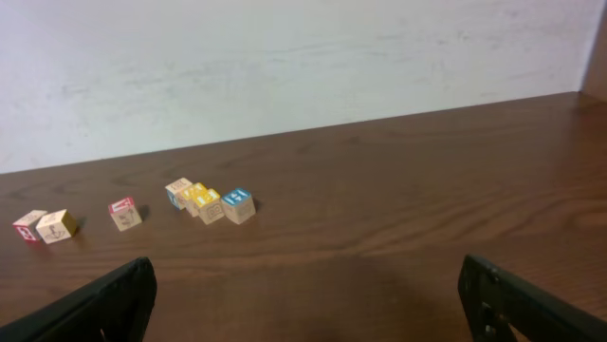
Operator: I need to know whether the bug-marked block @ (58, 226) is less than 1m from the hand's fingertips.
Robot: Yes.
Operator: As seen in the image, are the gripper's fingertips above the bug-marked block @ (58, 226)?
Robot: No.
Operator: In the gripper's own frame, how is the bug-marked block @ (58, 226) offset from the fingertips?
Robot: Left by 0.322m, down by 0.164m, forward by 0.260m.
